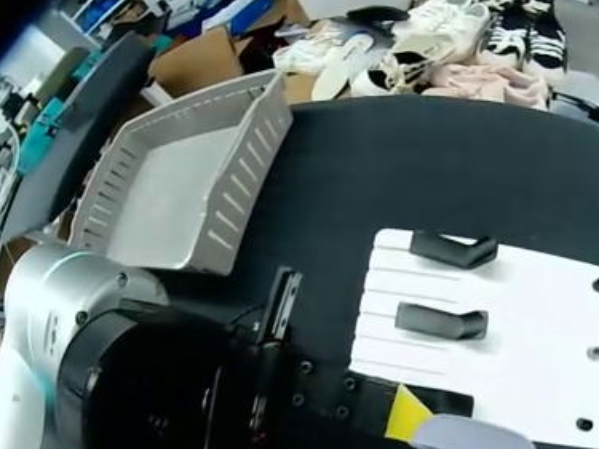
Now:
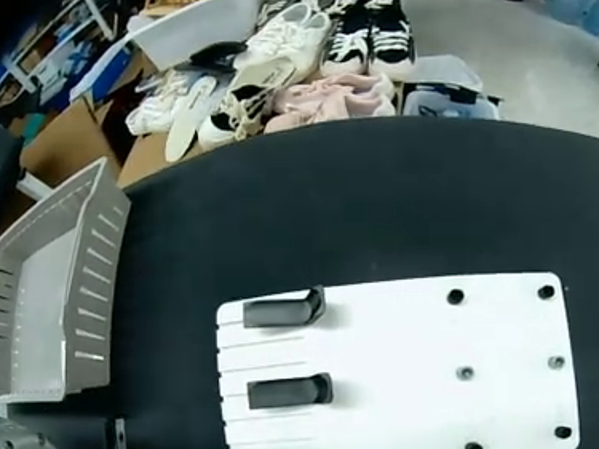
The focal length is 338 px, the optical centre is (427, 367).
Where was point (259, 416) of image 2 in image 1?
[394, 338]
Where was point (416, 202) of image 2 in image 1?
[577, 194]
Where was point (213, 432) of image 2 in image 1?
[338, 342]
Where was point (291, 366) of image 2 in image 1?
[441, 302]
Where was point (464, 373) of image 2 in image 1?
[594, 352]
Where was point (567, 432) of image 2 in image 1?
out of view
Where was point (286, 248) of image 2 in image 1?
[455, 198]
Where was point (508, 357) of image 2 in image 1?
out of view
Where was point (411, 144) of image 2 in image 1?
[572, 142]
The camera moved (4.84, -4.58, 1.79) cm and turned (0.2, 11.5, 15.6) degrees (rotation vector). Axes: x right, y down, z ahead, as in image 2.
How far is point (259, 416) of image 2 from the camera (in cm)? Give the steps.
Match in image 1: (394, 338)
Lens distortion: too large to triangulate
Estimated depth ≈ 24.4 cm
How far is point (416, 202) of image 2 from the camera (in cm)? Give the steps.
Match in image 1: (577, 194)
Lens distortion: too large to triangulate
Estimated depth ≈ 27.6 cm
